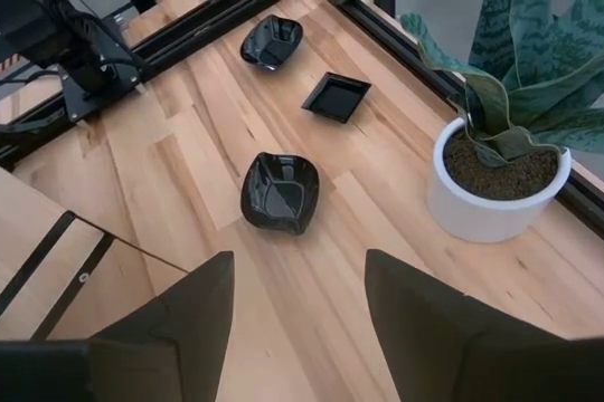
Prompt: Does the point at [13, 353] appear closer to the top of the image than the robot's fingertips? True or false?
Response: False.

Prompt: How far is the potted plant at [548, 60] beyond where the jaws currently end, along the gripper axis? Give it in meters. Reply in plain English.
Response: Along the tool axis, the potted plant at [548, 60] sits beyond the tool tip by 0.138 meters.

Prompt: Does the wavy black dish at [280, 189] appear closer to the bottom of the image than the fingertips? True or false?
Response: False.

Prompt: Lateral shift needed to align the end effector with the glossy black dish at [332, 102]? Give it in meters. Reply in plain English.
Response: The off-center distance of the glossy black dish at [332, 102] from the gripper centerline is 0.066 meters right.

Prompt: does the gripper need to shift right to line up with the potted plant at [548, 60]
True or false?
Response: True.

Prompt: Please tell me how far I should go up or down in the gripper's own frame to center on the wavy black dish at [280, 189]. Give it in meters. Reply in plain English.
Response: For the arm to point straight at the wavy black dish at [280, 189], its up/down shift in gripper coordinates is 0.062 meters down.

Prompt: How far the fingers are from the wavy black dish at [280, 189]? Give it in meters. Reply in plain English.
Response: From the end effector fingertips to the wavy black dish at [280, 189] it is 0.268 meters.

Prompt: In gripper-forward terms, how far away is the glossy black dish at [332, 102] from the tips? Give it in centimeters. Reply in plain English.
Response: Measured along the approach axis, the fingertips are short of the glossy black dish at [332, 102] by 35.9 centimeters.

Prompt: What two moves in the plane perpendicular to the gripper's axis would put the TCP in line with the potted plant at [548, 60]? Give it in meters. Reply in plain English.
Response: In the gripper's frame, pointing the fingers straight at the potted plant at [548, 60] calls for a shift of 0.158 meters right and 0.060 meters up.

